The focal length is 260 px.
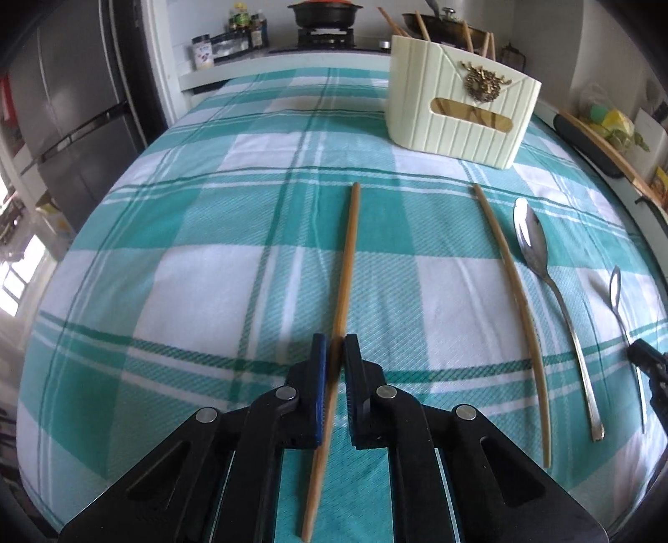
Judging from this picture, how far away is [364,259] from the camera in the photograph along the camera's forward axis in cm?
16.0

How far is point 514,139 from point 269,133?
0.938 ft

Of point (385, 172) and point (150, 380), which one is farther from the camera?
point (385, 172)

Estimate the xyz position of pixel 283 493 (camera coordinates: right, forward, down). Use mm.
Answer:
(-22, 84, 97)

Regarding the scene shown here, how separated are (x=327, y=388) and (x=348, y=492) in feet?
0.17

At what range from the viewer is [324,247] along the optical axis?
166 millimetres

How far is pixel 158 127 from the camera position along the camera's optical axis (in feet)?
1.74

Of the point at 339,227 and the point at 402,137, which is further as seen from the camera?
the point at 402,137

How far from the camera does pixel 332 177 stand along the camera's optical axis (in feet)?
0.69

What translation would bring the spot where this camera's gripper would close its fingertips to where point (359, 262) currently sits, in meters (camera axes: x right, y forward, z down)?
(0.017, 0.028, -0.043)

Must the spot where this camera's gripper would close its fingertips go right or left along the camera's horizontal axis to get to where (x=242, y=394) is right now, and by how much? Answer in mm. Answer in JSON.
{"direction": "left", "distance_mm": 44}

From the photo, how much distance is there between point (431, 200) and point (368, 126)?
0.15 meters

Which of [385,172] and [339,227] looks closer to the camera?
[339,227]

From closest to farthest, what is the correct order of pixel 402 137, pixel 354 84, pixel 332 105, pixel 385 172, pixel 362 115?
pixel 385 172 < pixel 402 137 < pixel 362 115 < pixel 332 105 < pixel 354 84

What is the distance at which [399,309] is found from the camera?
14.0 centimetres

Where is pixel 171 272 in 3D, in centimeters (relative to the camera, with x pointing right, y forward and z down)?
(-11.1, 15.4, -0.3)

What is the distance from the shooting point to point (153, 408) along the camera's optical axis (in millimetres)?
102

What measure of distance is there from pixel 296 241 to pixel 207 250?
0.06m

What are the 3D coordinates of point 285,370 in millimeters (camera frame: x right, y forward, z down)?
(-23, 120, 46)

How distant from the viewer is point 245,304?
141 millimetres

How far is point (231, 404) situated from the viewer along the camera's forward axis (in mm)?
109

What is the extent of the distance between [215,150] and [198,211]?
11.5 cm

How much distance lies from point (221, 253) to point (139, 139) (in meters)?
0.77

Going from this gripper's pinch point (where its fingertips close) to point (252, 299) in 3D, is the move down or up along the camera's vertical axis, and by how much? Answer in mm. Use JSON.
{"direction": "up", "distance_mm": 22}

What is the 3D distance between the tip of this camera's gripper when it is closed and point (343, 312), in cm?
1.8

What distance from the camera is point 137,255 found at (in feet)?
0.54

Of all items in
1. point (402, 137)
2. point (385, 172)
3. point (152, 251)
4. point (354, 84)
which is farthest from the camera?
point (354, 84)
